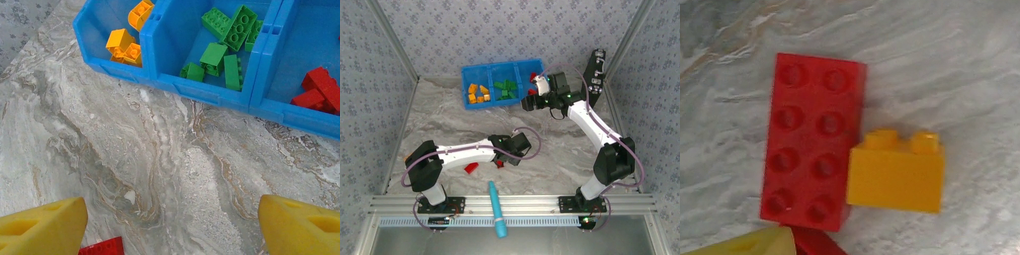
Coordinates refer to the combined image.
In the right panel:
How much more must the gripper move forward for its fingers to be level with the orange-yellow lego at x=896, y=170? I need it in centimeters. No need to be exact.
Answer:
4 centimeters
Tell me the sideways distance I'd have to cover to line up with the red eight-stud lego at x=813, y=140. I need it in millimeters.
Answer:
left by 34 millimeters
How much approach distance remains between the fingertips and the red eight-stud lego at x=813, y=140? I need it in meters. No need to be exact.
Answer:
0.06 meters
